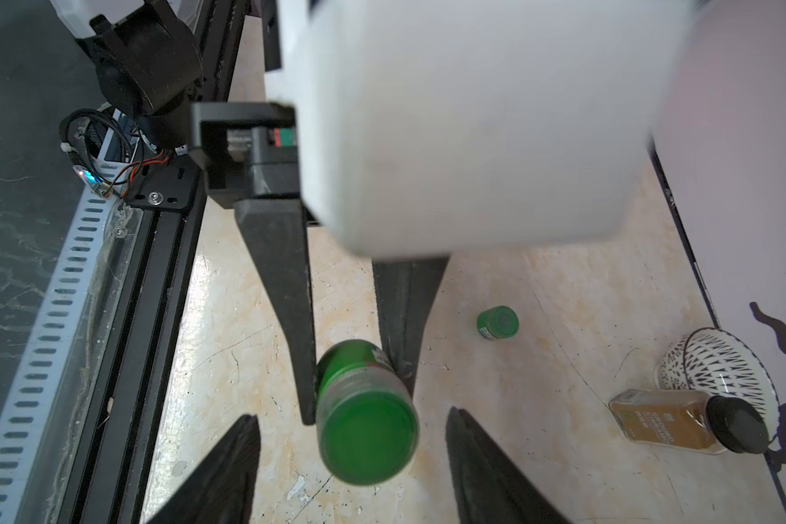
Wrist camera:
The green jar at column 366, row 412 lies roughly 0.3 inches from the fingertips.
